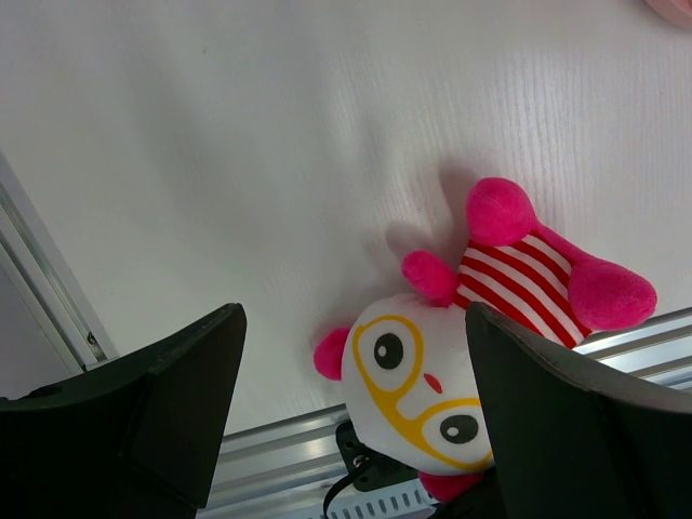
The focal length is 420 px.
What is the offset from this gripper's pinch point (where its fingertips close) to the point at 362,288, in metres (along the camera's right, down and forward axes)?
(0.007, 0.000, 0.145)

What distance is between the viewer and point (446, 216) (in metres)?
0.28

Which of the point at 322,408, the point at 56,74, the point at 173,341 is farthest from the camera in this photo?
the point at 322,408

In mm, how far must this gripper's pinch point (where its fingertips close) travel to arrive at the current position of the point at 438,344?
100

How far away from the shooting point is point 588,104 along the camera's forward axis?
0.847ft

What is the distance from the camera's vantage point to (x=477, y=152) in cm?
26.5

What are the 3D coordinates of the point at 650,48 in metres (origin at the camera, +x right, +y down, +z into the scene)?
(0.178, -0.126, 0.249)

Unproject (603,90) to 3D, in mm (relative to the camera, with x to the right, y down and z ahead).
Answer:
(155, -104, 256)

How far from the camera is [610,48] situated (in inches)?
9.72

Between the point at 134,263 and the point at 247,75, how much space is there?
0.14 m

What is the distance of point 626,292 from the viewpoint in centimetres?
20.1

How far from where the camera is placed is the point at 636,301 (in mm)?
199

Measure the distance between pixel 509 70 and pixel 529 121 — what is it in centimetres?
3.3

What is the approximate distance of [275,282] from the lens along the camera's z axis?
0.945ft

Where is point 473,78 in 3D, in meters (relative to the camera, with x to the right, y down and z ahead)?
(0.072, -0.107, 0.248)

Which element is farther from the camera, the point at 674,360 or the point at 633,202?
the point at 674,360

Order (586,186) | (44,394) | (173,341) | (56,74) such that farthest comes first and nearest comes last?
(586,186) > (56,74) > (173,341) > (44,394)

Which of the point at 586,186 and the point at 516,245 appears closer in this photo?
the point at 516,245

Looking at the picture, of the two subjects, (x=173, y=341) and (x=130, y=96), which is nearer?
(x=173, y=341)

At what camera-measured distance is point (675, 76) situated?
256 mm

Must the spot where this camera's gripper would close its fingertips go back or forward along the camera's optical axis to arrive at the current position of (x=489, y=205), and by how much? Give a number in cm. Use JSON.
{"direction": "forward", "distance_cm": 7.7}

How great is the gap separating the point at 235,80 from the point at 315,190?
7.8 centimetres

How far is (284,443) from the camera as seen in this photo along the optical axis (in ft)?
1.12

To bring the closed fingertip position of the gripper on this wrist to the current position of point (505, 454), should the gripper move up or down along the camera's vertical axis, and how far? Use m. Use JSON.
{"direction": "down", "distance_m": 0.032}

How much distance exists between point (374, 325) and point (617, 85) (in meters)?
0.21

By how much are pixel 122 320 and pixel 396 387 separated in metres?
0.19

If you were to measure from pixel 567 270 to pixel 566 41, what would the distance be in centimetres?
13.4
